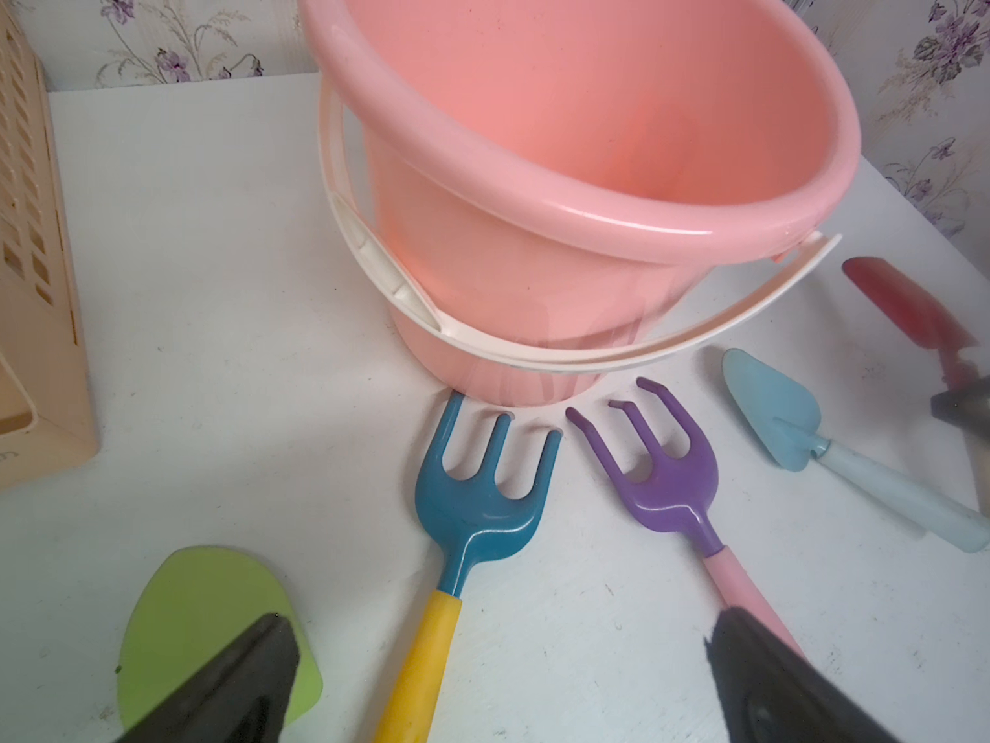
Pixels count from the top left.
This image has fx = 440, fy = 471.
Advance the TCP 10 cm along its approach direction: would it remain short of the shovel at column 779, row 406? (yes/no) yes
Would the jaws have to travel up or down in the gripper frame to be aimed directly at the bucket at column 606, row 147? up
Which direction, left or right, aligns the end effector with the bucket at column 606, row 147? right
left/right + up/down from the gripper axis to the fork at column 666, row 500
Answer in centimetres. right: 9.8 cm; down: 9.1 cm
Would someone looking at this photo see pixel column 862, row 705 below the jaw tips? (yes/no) yes
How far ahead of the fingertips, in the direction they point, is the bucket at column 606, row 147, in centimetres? approx. 25.6 cm
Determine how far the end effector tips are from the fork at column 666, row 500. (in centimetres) approx. 19.7 cm
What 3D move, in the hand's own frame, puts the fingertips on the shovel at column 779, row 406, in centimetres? right: 20.4 cm; down: 7.2 cm; forward: 22.0 cm
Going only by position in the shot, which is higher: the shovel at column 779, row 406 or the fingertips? the shovel at column 779, row 406
